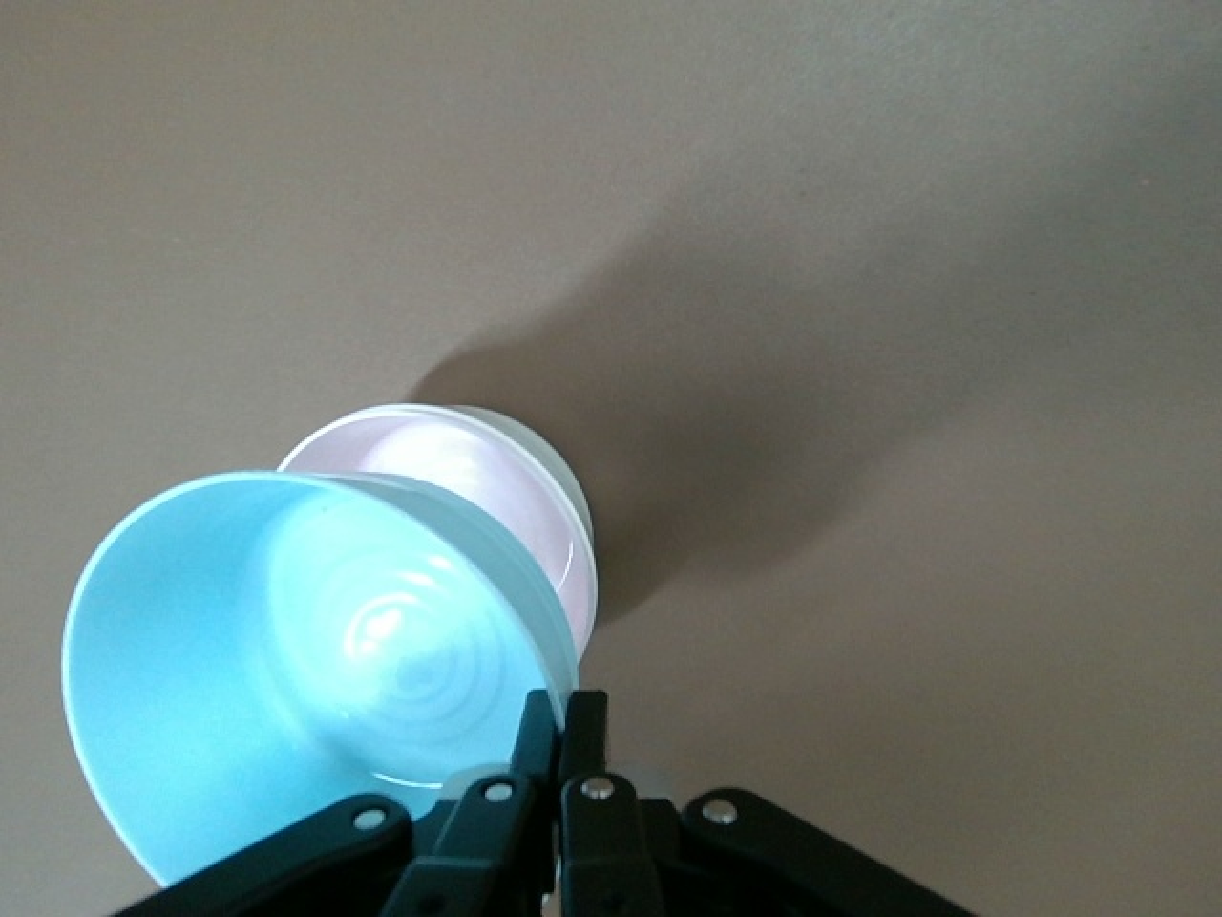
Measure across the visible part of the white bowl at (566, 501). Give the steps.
Actual size ≈ 9.8 cm
Opposite edges: (352, 415), (594, 568)
Size in pixels = √((594 - 352)² + (568 - 415)²) = 286 px
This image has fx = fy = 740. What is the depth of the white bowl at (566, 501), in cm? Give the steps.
Depth = focal length × actual size / size in pixels = 740 × 9.8 / 286 = 25.4 cm
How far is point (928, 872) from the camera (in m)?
0.300
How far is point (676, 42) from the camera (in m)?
0.232
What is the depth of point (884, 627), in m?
0.277
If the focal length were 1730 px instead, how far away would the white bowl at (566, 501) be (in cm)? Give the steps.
Depth = focal length × actual size / size in pixels = 1730 × 9.8 / 286 = 59.3 cm
